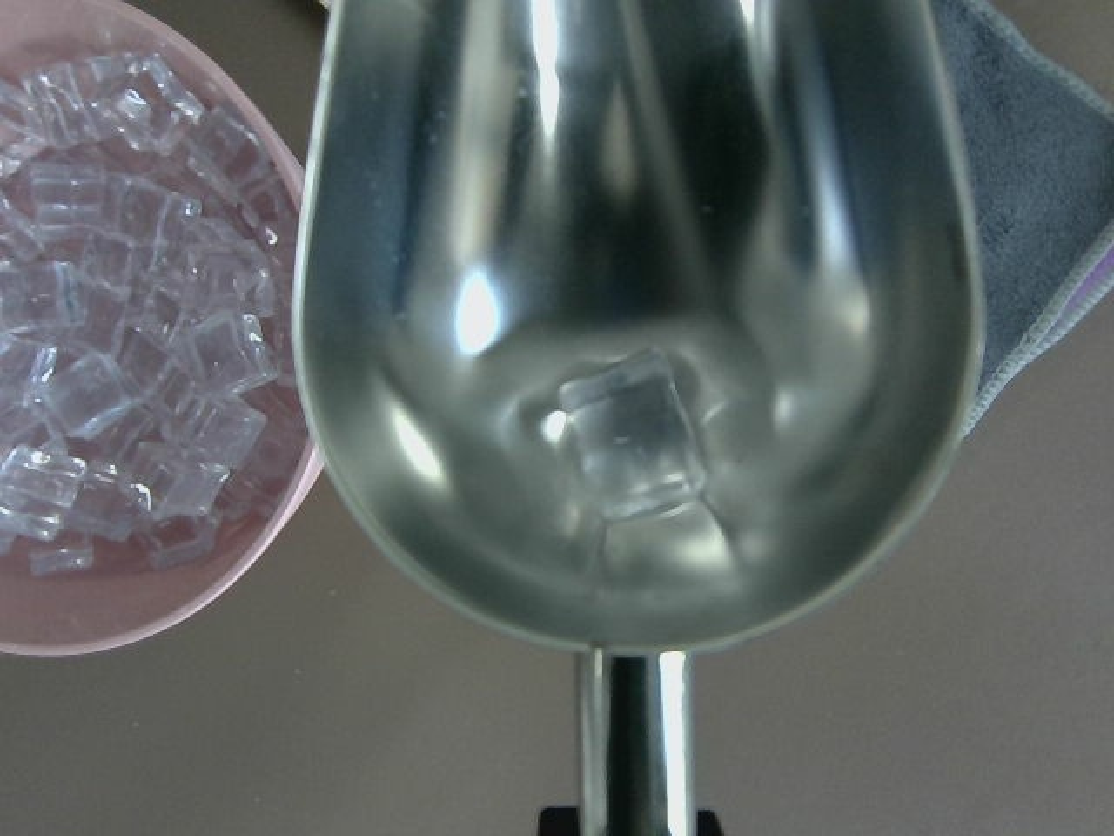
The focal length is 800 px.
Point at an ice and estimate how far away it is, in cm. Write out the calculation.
Location: (632, 436)
Edges: (608, 369), (655, 511)
Apparent size = √((655 - 608)² + (511 - 369)²) = 150 px
True size ≈ 2.5 cm
Distance from the camera = focal length × true size / apparent size = 800 × 2.5 / 150 = 13.3 cm
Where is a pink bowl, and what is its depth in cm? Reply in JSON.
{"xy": [82, 610], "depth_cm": 26.5}
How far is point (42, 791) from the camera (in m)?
0.36
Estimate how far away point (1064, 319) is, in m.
0.29
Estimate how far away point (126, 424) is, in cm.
27.8
